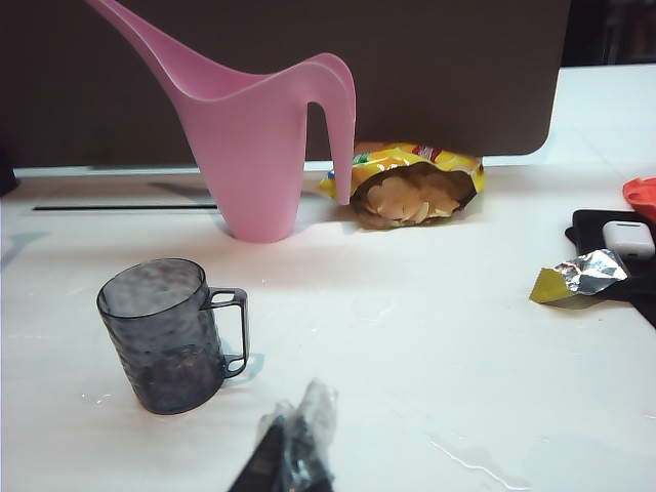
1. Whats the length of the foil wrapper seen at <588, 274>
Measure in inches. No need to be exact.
Somewhere around 4 inches.
